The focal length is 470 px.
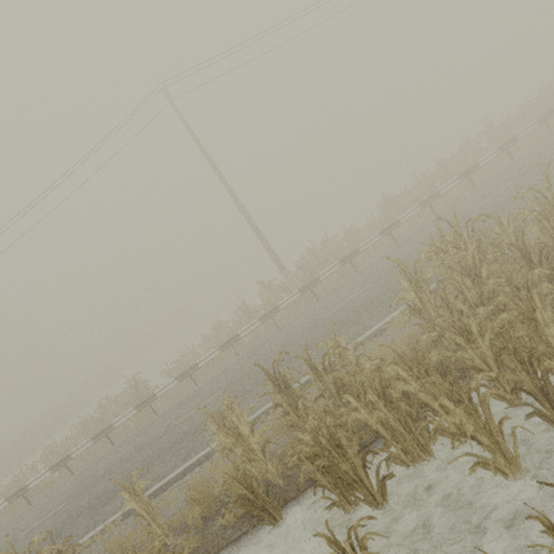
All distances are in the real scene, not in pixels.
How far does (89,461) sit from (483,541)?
680 inches

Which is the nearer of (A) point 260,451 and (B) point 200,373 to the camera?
(A) point 260,451

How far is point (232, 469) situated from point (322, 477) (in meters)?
2.26

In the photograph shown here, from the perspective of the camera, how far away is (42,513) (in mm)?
14005

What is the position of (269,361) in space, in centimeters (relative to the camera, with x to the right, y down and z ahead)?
(-27, 265, 1432)

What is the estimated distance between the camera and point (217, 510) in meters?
8.07

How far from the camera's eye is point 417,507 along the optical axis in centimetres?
608

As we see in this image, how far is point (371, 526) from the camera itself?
6268mm

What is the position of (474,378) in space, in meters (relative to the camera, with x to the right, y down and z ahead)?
(2.12, 1.14, 5.22)

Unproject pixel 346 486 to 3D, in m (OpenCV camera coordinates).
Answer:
(0.94, 2.92, 6.33)

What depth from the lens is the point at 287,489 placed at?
7.62 metres

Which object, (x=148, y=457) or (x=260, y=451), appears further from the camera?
(x=148, y=457)

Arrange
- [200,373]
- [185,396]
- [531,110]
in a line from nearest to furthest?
[185,396], [200,373], [531,110]

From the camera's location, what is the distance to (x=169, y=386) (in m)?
17.9

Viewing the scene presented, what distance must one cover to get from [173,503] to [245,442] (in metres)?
3.58

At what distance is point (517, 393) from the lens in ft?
21.0

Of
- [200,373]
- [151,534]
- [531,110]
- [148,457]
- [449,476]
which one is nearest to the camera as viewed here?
[449,476]

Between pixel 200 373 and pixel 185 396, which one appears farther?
pixel 200 373

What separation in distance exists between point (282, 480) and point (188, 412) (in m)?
7.33
